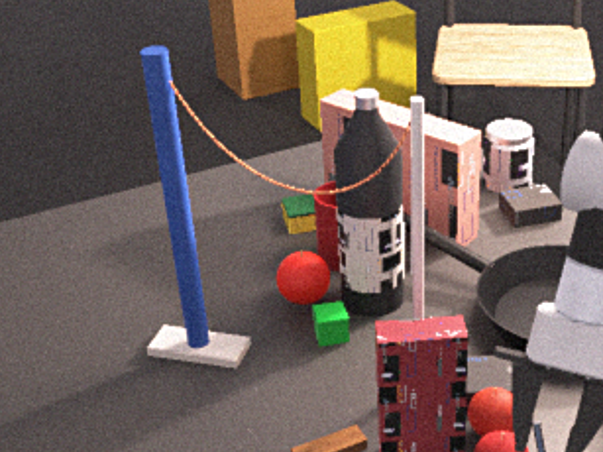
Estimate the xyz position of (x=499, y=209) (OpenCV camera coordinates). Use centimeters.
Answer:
(32.1, -2.7, 156.0)

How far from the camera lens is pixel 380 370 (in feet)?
3.293

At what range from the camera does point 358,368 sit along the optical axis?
4.062ft

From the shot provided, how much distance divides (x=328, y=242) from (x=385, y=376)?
430mm

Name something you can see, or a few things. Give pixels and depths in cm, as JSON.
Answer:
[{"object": "bottle", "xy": [370, 211], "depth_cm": 124.6}, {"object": "box", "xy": [421, 392], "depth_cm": 102.0}, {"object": "block", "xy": [330, 323], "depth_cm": 126.5}]

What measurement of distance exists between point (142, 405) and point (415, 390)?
0.369 metres

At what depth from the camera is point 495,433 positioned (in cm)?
103.9

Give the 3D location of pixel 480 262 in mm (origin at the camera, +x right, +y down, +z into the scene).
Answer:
(250, 51, 1348)

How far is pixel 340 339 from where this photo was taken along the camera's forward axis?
128.0 centimetres

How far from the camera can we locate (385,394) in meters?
1.020

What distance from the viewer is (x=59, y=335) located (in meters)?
1.347

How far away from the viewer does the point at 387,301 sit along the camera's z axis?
132.3 centimetres

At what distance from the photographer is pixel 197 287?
1232 mm

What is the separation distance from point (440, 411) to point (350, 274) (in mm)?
317
